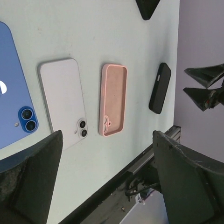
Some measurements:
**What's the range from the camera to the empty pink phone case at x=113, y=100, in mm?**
Close to 396 mm.

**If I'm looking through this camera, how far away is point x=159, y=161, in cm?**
Looks like 13.0 cm.

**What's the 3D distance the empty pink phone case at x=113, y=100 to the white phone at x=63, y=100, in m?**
They're about 0.133 m apart.

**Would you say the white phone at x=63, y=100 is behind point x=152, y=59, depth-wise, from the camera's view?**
No.

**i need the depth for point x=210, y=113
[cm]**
Somewhere near 71.1 cm.

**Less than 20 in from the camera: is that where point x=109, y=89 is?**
Yes.

